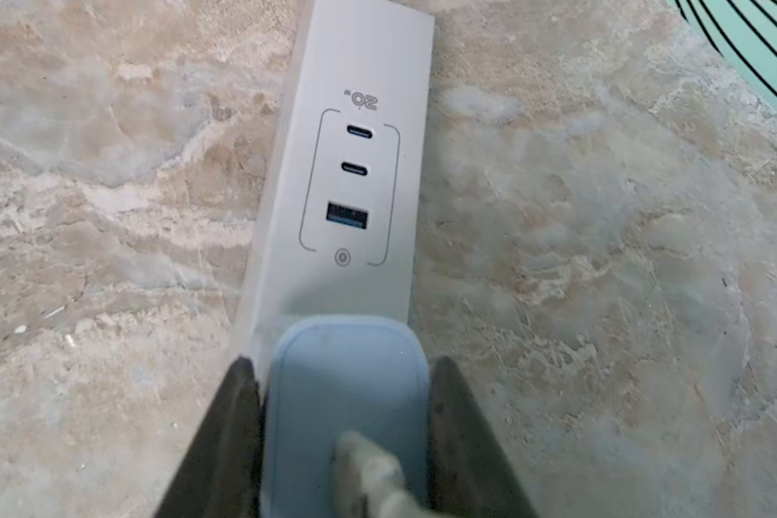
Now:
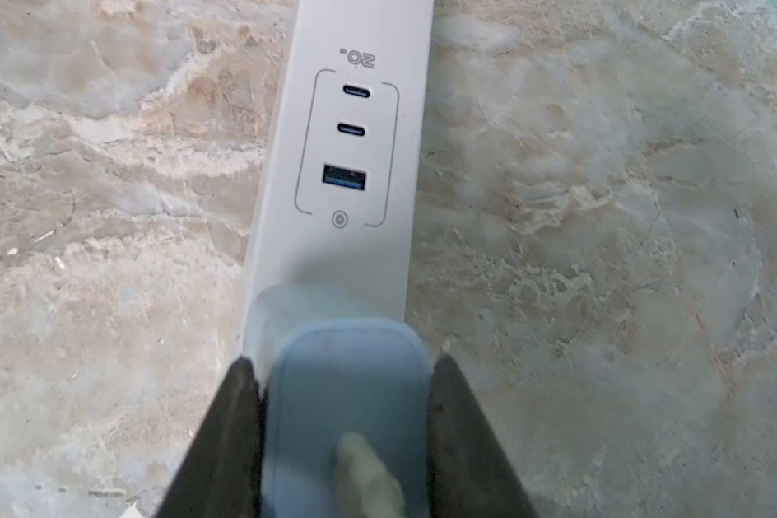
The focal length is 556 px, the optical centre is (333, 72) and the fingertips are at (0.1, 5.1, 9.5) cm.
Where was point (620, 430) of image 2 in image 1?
[630, 507]
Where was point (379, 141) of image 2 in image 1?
[380, 181]
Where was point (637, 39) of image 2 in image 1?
[626, 112]
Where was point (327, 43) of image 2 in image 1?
[332, 84]
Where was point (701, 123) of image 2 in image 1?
[688, 194]
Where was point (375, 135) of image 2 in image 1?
[377, 175]
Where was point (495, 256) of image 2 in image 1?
[505, 328]
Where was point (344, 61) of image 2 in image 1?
[348, 102]
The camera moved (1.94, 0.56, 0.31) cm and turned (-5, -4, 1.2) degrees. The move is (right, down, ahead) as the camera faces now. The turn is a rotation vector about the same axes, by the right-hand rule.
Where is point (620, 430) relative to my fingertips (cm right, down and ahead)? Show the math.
Match in image 1: (630, 507)
Lens distortion: small
Without the rotation = (630, 507) rotated by (5, 4, -1.2) degrees = (670, 442)
Parallax in x = 670 - 620 = 50 px
Pixels from centre = 670 - 333 = 337 px
Depth = (focal length * move right - pixels from centre * move ahead) / parallax = (556 * 1.94 - 337 * 0.31) / 50 = (1078.64 - 104.47) / 50 = 974.17 / 50 = 19.5 cm
Right of the camera ~ 10.1 cm
Down from the camera ~ 11.7 cm
Offset = (right, down, depth) - fingertips = (10.1, 11.7, 19.5) - (0.1, 5.1, 9.5) = (10.0, 6.6, 10.0) cm
Would closing now pinch that exact spot? no
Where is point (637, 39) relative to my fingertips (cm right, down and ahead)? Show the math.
Match in image 1: (626, 112)
Lens distortion: small
Without the rotation = (626, 112) rotated by (5, 4, -1.2) degrees = (677, 57)
Parallax in x = 677 - 637 = 40 px
Pixels from centre = 677 - 333 = 344 px
Depth = (focal length * move right - pixels from centre * move ahead) / parallax = (556 * 1.94 - 344 * 0.31) / 40 = (1078.64 - 106.64) / 40 = 972 / 40 = 24.3 cm
Right of the camera = (x - centre x) * depth / focal length = (637 - 333) * 24.3 / 556 = 13.3 cm
Down from the camera = (y - centre y) * depth / focal length = (39 - 72) * 24.3 / 556 = -1.4 cm
Offset = (right, down, depth) - fingertips = (13.3, -1.4, 24.3) - (0.1, 5.1, 9.5) = (13.2, -6.5, 14.8) cm
Would closing now pinch that exact spot? no
